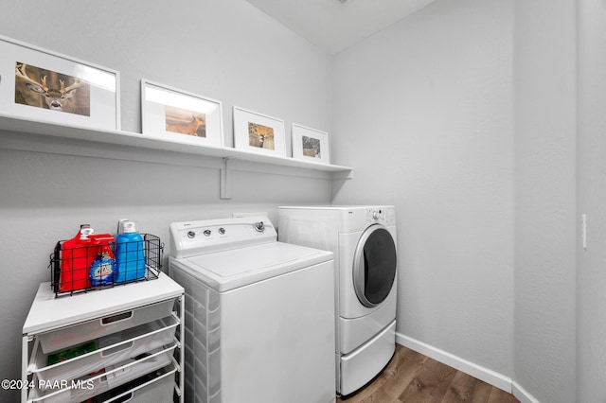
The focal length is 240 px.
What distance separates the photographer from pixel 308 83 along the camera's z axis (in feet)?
7.54

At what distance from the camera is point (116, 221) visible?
128cm

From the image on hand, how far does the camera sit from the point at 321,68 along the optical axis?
2.42 meters

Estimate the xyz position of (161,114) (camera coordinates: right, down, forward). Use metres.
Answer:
(-0.83, -0.51, 1.40)

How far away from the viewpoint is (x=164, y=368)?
1029 millimetres

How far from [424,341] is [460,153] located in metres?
1.41

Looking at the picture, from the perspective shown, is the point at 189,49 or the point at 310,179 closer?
the point at 189,49

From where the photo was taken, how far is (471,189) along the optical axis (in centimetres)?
160

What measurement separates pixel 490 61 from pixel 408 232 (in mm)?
1254

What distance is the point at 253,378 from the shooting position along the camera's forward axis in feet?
3.13

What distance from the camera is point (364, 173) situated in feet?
7.24

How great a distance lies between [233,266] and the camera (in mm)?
1090

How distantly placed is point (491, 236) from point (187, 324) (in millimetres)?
1824

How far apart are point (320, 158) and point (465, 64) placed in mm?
1267

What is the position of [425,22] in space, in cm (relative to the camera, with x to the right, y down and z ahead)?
(93, -137, 182)

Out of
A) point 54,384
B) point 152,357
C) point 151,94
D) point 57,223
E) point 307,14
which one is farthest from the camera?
point 307,14

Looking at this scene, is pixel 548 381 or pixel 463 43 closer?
pixel 548 381

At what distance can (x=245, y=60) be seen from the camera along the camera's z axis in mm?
1839

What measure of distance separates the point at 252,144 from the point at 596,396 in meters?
2.00

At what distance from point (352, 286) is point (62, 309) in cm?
127

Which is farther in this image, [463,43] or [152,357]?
[463,43]

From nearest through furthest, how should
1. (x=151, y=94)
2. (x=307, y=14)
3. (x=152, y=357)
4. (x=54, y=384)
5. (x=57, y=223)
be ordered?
1. (x=54, y=384)
2. (x=152, y=357)
3. (x=57, y=223)
4. (x=151, y=94)
5. (x=307, y=14)

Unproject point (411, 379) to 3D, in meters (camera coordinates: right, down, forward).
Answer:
(0.70, 1.15, 1.54)
